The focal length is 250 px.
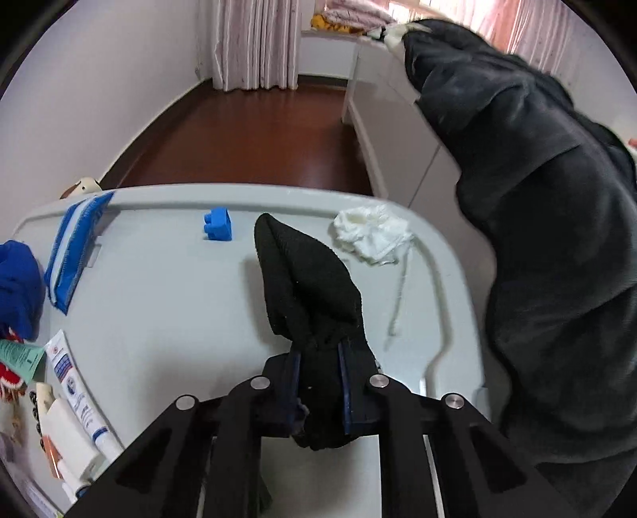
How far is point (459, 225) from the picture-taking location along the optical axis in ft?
0.871

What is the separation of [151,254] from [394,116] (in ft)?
1.729

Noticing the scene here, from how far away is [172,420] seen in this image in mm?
53

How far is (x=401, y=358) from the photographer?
0.479ft

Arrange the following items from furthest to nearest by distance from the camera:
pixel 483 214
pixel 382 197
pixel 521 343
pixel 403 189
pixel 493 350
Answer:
pixel 382 197 → pixel 403 189 → pixel 483 214 → pixel 493 350 → pixel 521 343

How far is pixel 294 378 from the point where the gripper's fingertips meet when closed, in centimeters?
5.1

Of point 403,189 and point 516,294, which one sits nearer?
point 516,294

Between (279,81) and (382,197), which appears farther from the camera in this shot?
(279,81)

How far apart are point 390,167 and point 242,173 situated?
0.548 metres

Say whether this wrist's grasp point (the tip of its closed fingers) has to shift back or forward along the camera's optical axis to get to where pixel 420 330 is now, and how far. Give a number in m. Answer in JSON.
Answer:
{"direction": "forward", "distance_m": 0.027}

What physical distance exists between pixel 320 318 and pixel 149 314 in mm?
123

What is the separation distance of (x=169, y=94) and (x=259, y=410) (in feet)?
4.978

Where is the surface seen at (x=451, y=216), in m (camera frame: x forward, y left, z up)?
(0.282, -0.170, 0.078)

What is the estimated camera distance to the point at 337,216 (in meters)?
0.181

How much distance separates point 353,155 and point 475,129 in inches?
32.63

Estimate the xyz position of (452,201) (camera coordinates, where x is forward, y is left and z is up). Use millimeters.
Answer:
(277, -170, 98)

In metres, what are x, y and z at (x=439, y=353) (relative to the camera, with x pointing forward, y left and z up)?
(0.148, -0.081, -0.052)

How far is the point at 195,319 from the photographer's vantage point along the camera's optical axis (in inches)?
5.62

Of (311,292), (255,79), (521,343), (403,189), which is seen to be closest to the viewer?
(311,292)

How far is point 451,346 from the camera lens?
0.146 metres

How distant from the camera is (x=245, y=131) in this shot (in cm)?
96.1

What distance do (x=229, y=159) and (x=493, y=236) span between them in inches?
37.04

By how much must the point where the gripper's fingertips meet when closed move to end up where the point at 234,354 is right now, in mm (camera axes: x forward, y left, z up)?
(7, 54, -10)

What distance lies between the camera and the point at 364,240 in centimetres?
16.8

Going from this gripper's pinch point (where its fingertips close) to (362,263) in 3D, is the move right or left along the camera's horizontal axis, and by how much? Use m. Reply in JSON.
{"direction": "right", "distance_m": 0.028}

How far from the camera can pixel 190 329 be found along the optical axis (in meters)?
0.139

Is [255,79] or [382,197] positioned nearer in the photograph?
[382,197]
